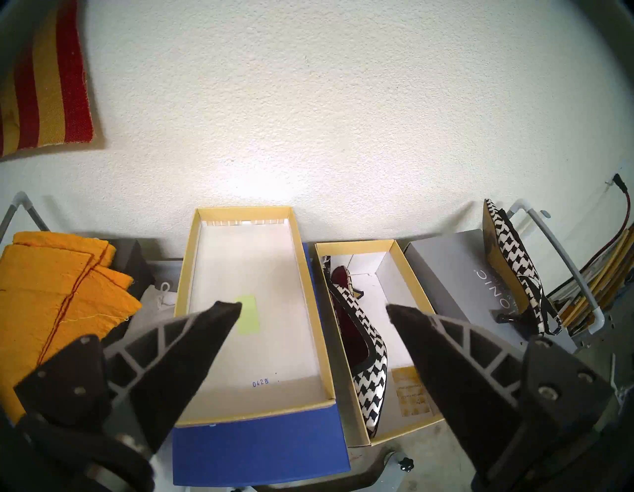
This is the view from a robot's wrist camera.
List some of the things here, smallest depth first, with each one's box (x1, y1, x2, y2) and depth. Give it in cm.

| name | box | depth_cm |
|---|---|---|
| open cardboard shoe box | [175, 207, 335, 427] | 25.4 |
| houndstooth shoe | [326, 266, 387, 438] | 30.7 |
| houndstooth shoe | [483, 199, 562, 336] | 31.6 |
| white drawstring bag | [124, 282, 177, 339] | 34.3 |
| gray shoe box | [404, 229, 576, 353] | 35.8 |
| houndstooth shoe | [323, 256, 364, 299] | 40.9 |
| open cardboard shoe box | [315, 240, 443, 447] | 45.8 |

